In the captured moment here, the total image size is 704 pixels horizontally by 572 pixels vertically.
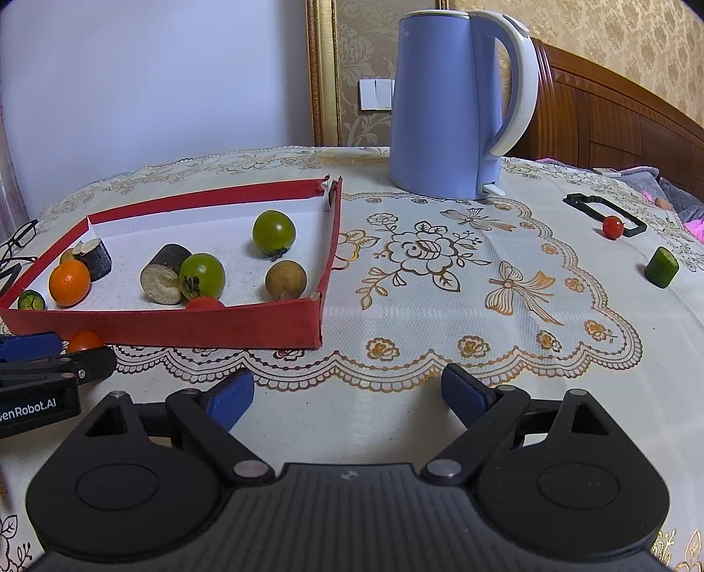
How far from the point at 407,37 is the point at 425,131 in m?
0.12

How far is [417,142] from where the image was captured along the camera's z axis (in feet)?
1.10

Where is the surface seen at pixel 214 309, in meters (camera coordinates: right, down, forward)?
(-0.067, 0.008, 0.155)

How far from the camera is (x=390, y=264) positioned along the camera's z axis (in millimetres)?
243

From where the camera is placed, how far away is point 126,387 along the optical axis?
0.497 ft

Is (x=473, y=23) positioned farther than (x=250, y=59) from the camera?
No

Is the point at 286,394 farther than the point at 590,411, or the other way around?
the point at 286,394

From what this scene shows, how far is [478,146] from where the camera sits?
315 millimetres

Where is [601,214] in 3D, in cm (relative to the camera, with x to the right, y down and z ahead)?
(32.1, -10.0, 31.9)

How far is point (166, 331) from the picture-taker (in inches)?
6.49

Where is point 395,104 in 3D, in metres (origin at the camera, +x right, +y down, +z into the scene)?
(0.056, -0.230, 0.350)

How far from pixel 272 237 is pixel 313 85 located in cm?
67.9

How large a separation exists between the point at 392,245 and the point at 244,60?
2.718 feet

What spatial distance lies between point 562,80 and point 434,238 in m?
0.94

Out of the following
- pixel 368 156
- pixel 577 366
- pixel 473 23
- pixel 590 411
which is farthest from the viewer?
pixel 368 156

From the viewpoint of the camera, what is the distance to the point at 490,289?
21.4 cm

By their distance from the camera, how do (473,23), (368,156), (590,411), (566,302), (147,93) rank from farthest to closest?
1. (147,93)
2. (368,156)
3. (473,23)
4. (566,302)
5. (590,411)

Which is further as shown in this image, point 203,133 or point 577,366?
point 203,133

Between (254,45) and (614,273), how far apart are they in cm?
96.3

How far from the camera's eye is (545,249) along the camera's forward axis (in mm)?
255

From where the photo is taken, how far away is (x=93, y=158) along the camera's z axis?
0.78 m

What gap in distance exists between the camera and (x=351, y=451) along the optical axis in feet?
0.42

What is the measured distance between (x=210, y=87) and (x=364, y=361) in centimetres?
94.2
